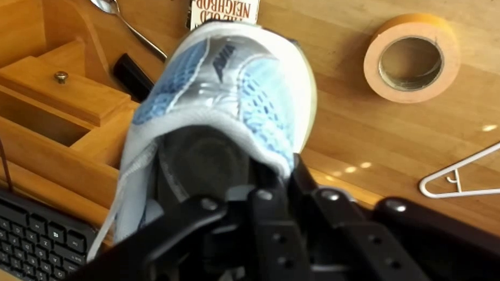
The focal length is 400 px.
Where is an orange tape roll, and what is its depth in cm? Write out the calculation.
Location: (417, 26)
Edge pixels: (412, 14), (412, 102)
Apparent size = 102 - 14 = 88 px
Real size ≈ 12.2 cm
Distance = focal length × real size / apparent size = 400 × 12.2 / 88 = 55.5 cm
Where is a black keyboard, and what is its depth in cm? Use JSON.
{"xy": [16, 233], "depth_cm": 41.9}
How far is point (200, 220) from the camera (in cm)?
11.2
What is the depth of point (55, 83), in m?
0.630
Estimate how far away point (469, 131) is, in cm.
60.2
